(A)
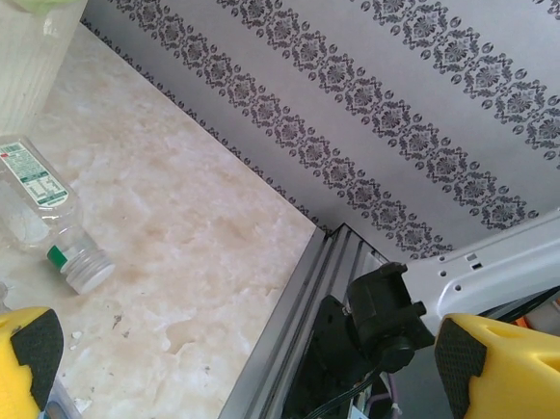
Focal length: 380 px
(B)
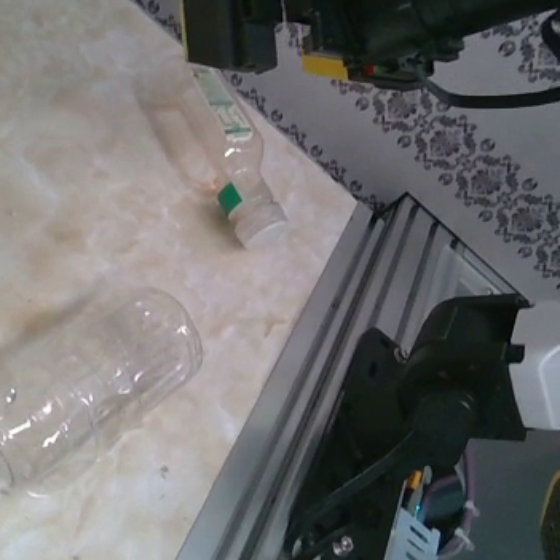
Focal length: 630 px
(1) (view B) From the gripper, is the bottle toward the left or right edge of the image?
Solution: left
